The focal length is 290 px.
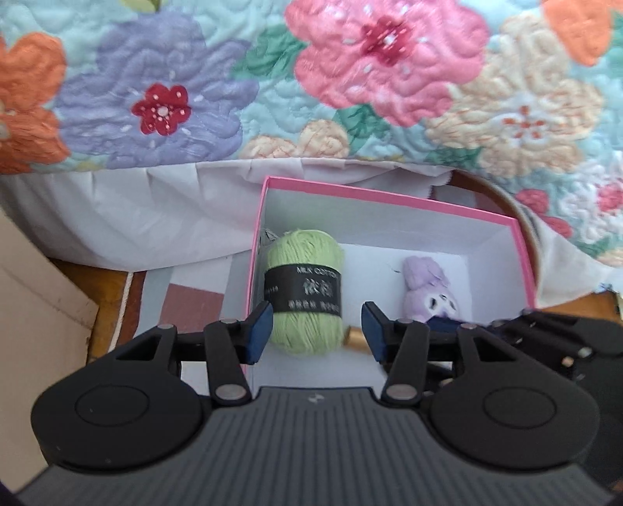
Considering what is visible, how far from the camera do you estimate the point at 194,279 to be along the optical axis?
304mm

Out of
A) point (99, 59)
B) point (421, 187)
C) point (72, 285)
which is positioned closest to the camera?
point (99, 59)

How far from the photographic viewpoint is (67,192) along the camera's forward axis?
19.1 centimetres

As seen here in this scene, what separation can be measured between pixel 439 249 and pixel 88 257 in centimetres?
43.2

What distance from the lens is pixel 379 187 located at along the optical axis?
1.091ft

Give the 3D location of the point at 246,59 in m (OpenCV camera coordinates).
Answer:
(-0.053, -0.142, 0.192)

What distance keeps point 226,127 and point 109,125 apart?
0.101m

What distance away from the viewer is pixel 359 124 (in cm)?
25.4

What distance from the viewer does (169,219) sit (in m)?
0.264

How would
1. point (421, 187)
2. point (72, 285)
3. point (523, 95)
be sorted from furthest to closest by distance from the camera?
point (421, 187)
point (72, 285)
point (523, 95)

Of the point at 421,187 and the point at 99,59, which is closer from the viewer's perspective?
the point at 99,59

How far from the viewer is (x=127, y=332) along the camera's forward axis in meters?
0.256

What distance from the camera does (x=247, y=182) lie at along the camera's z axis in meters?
0.275

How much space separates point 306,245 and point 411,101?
15.8 centimetres

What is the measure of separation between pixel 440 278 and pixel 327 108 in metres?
0.222

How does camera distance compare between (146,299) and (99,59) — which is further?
(146,299)

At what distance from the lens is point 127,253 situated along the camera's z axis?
261 mm

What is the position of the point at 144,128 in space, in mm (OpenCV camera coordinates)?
(-133, -87, 188)

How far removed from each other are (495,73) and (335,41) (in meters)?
0.129

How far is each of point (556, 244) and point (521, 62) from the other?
25.6 cm

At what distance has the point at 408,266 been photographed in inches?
12.82

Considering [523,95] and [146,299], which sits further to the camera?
[146,299]

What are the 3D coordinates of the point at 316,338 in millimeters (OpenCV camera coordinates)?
(3, 82, 235)
